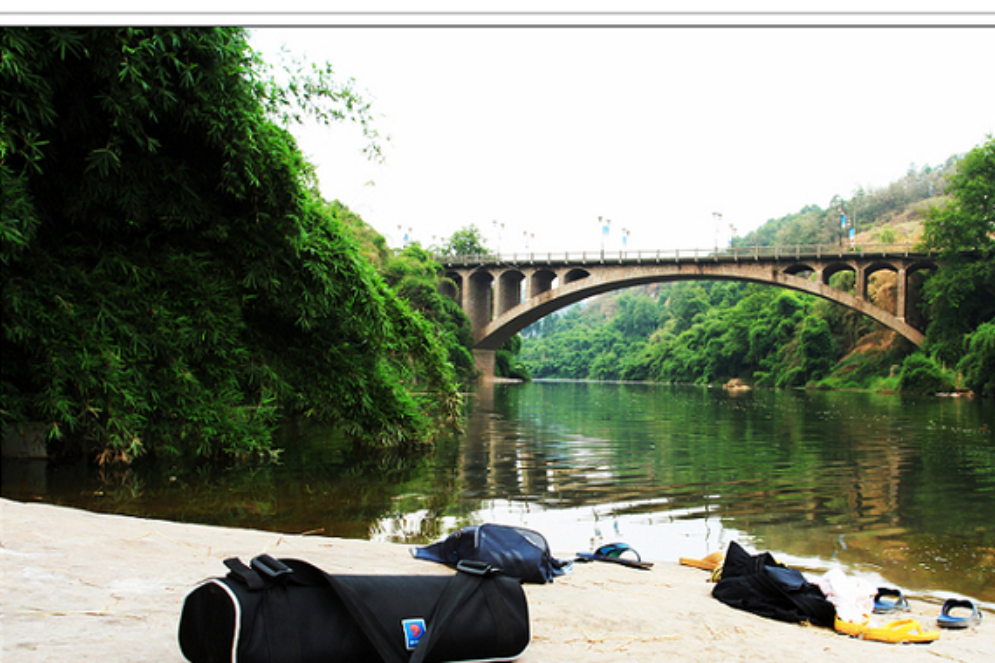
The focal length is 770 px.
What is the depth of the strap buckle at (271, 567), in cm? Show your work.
Endpoints: (253, 557), (289, 574)
True size: about 9.5 cm
Apparent size = sqrt((289 - 253)^2 + (574 - 557)^2) = 40 px
Depth = focal length * true size / apparent size = 770 * 9.5 / 40 = 182.9 cm
